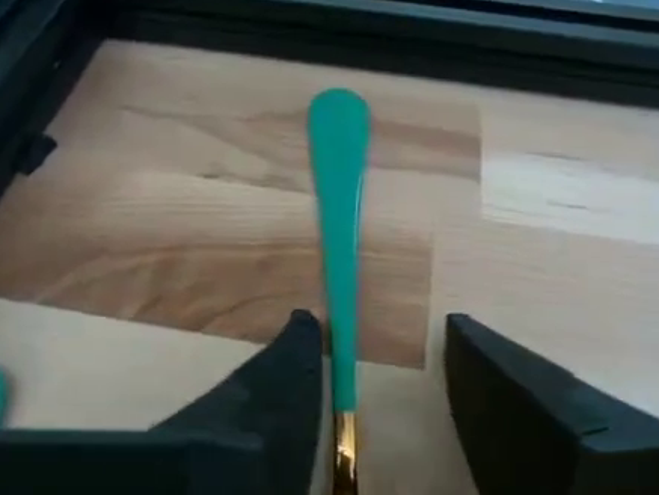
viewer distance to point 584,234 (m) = 0.141
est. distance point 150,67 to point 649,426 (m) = 0.167
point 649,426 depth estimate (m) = 0.060
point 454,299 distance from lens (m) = 0.128
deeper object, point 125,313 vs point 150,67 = point 150,67
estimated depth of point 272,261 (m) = 0.131
